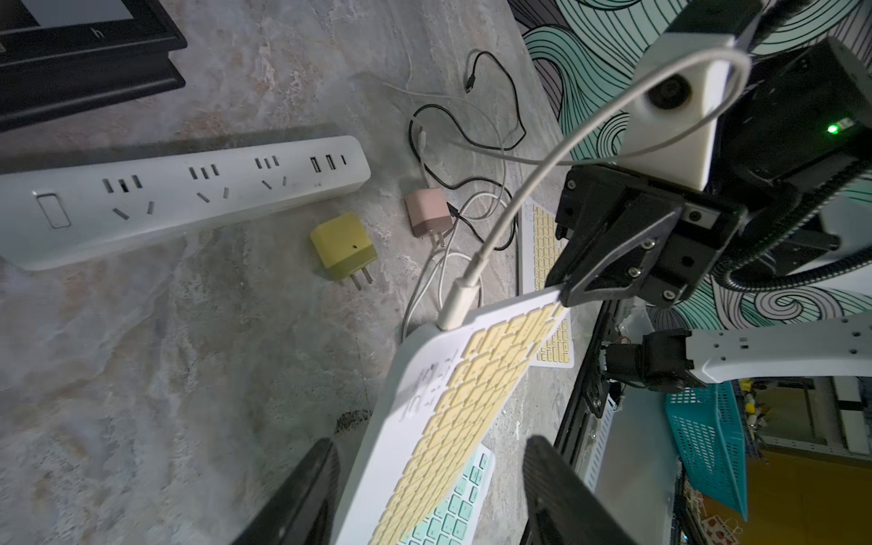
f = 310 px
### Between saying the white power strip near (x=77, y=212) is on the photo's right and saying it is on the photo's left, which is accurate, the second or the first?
the second

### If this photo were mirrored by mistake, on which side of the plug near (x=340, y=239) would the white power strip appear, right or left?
right

